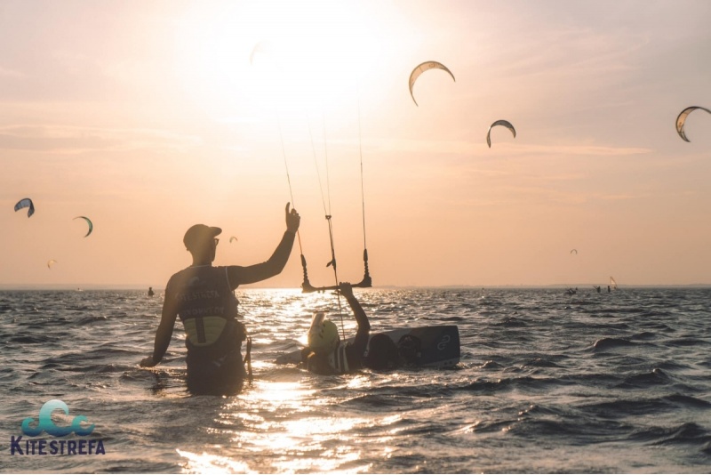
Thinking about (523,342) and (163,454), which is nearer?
(163,454)

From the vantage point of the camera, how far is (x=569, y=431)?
7863 mm

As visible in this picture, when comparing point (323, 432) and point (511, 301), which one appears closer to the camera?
point (323, 432)

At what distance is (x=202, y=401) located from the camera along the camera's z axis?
8508 millimetres

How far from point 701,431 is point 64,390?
846 cm

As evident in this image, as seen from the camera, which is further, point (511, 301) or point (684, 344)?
point (511, 301)

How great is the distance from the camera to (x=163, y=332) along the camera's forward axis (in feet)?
28.0

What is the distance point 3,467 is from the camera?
6250 millimetres

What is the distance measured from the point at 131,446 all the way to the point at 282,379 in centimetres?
509

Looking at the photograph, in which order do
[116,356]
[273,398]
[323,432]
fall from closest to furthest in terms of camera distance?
[323,432] < [273,398] < [116,356]

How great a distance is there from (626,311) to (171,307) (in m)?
35.4

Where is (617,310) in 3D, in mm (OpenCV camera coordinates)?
(14630, 4098, 40688)

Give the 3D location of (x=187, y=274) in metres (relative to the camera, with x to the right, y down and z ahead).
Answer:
(-1.94, 0.42, 8.38)

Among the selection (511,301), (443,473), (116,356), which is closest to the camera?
(443,473)

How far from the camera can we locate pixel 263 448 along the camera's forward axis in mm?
6746

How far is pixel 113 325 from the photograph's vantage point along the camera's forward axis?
28.8 meters

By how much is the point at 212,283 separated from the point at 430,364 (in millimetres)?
6531

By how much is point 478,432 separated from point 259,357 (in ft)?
28.6

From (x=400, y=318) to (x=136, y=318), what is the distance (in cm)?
1386

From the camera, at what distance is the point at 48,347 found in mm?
18281

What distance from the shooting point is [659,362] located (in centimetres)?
1430

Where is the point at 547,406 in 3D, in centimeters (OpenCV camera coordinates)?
(244, 216, 927)

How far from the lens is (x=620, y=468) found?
248 inches
